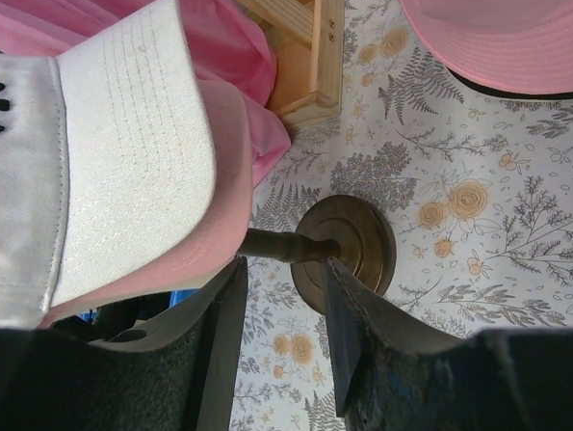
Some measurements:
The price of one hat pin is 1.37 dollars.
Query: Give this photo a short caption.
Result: Gripper near hats on a stand
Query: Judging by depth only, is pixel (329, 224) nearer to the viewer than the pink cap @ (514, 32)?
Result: No
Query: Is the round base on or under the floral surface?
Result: On
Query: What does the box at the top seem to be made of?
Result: Light-coloured wood
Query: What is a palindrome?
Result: A palindrome is a word or phrase that reads the same forwards and backwards.
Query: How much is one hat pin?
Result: One hat pin costs 1.37 dollars.
